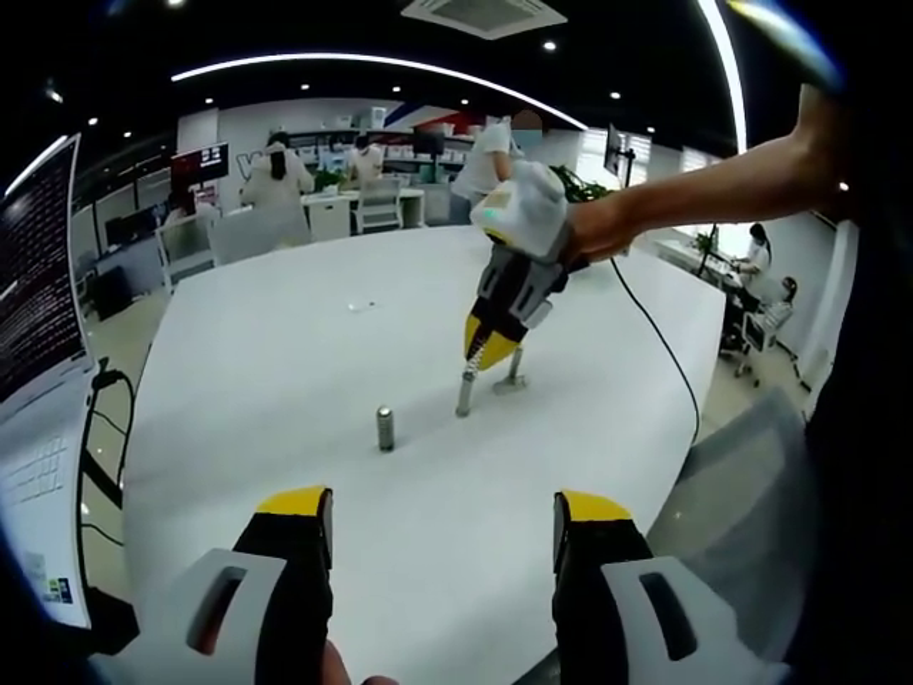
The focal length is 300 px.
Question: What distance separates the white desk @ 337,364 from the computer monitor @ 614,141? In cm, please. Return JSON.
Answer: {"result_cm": 232.1}

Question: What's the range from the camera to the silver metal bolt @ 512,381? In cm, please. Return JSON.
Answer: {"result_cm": 41.0}

